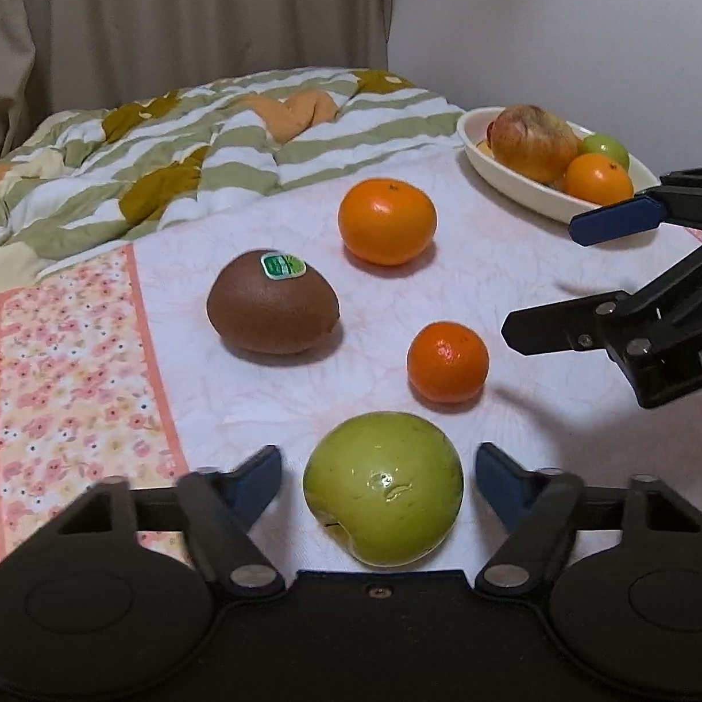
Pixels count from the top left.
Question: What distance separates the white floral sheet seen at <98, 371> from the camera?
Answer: Looks like 194 mm.

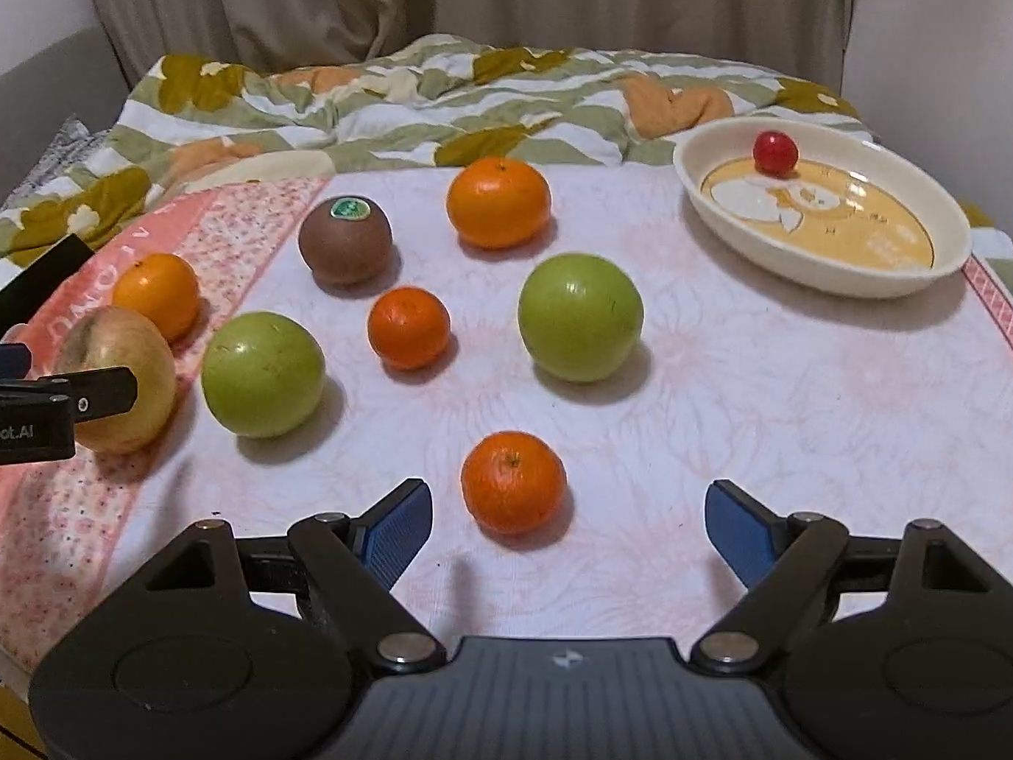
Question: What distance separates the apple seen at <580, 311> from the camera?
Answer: Looks like 212 mm.

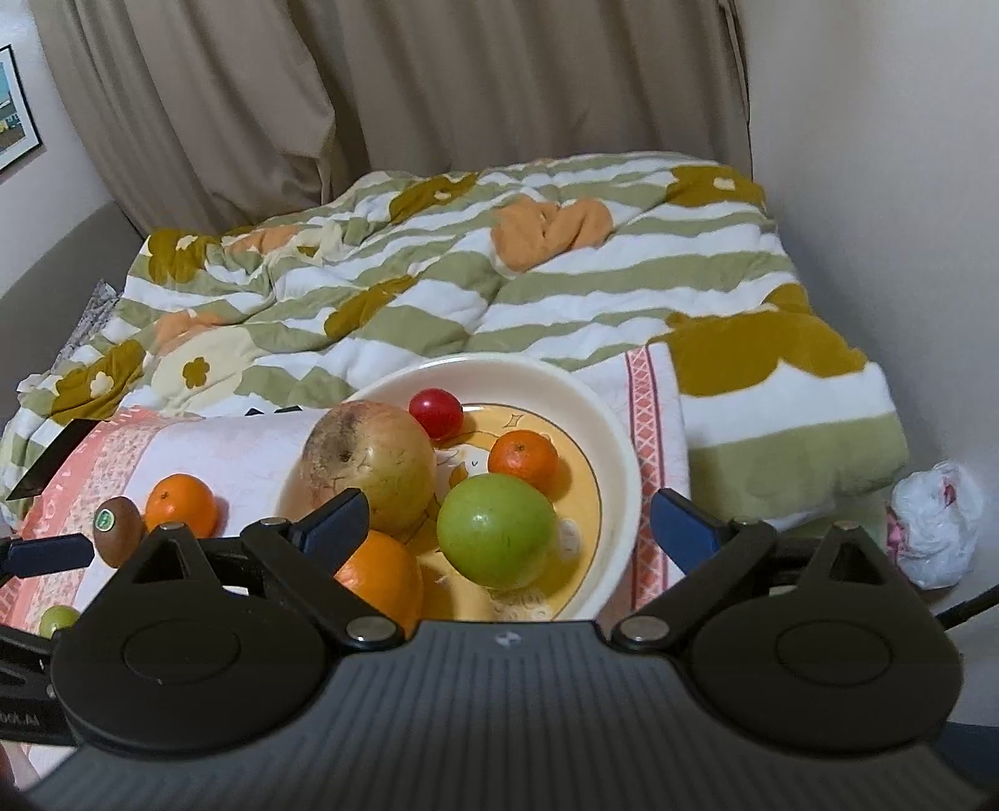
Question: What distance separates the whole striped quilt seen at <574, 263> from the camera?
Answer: Looks like 752 mm.

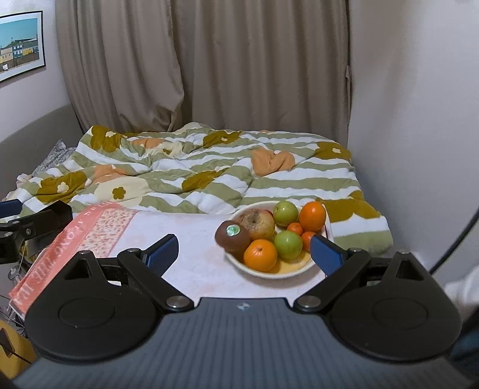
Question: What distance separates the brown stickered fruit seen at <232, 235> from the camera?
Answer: Looks like 372 mm.

